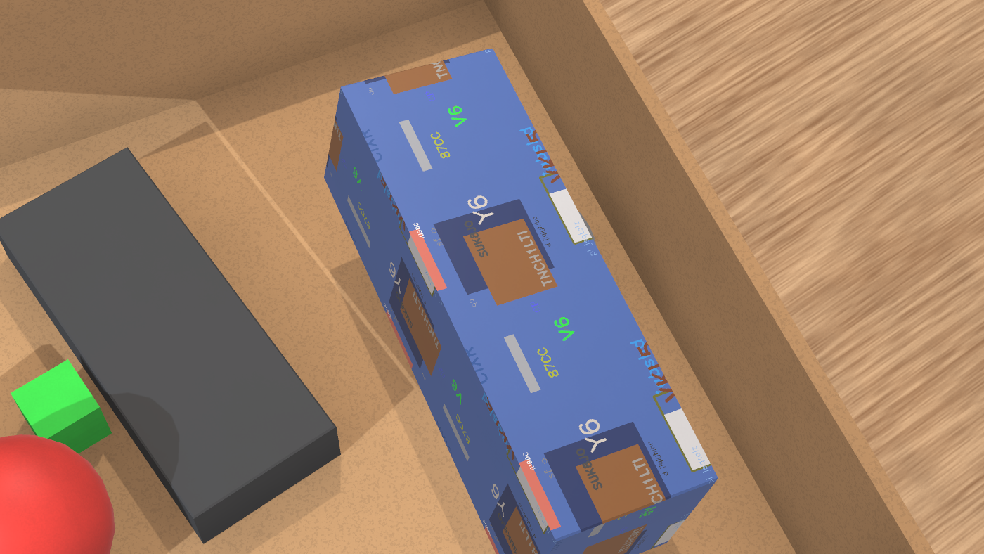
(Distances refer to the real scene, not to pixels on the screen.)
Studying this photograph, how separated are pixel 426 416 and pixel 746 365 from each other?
0.491 feet

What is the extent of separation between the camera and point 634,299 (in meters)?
0.779

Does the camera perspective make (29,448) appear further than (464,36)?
No

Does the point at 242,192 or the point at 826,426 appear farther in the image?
the point at 242,192

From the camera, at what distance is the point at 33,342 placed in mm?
763

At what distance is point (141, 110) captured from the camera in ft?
2.686

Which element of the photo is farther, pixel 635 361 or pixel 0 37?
pixel 0 37

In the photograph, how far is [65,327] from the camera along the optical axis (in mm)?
731

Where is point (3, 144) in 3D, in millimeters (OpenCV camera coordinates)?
(-236, -64, 795)

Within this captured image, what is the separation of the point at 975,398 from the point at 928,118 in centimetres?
15.6

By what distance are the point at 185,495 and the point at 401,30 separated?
0.284 metres

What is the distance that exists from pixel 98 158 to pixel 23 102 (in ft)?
0.168

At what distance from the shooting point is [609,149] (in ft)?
2.484

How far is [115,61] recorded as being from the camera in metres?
0.779

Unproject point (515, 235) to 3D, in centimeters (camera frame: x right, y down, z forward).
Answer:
(1.0, -1.7, 66.8)

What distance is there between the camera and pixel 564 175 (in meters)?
0.812

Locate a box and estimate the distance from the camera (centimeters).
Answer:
(510,316), 65.0 centimeters

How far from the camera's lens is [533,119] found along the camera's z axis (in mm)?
828
